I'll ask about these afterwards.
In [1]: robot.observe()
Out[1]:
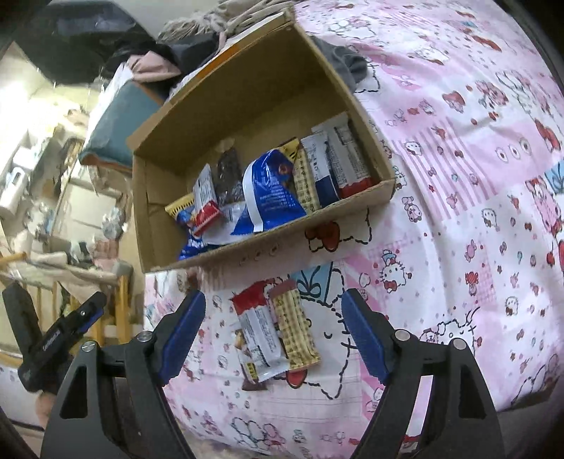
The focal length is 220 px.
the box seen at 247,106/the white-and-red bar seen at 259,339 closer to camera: the white-and-red bar
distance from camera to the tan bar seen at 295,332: 19 cm
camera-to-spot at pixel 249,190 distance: 19 cm
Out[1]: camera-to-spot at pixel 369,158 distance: 19 cm
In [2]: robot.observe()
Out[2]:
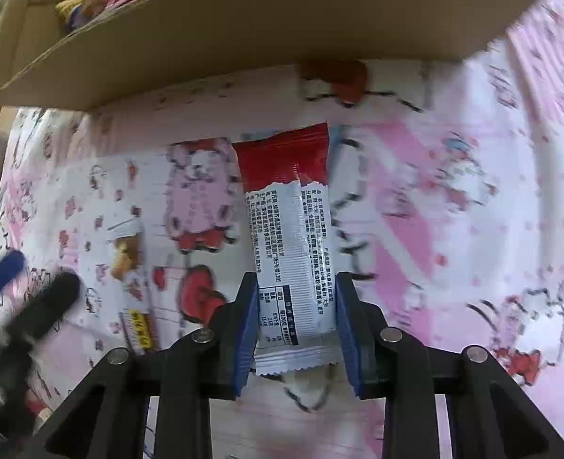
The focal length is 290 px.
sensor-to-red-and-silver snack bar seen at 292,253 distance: 11 cm
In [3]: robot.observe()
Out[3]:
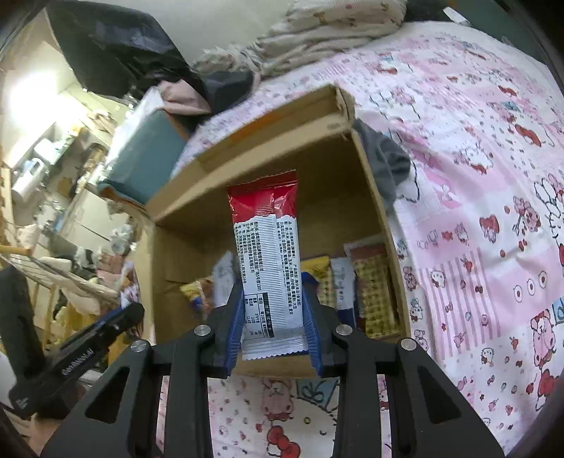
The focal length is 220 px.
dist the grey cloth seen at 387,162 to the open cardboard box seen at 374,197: 14 cm
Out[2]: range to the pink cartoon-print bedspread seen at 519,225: 10 cm
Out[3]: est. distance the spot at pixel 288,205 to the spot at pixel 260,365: 15 cm
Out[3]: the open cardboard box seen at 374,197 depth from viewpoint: 14 cm
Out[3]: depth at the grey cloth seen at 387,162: 24 cm
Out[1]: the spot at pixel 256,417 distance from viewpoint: 19 cm
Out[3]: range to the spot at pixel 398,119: 28 cm
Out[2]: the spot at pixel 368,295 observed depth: 12 cm
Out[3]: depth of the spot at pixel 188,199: 24 cm
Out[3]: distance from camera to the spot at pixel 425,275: 19 cm
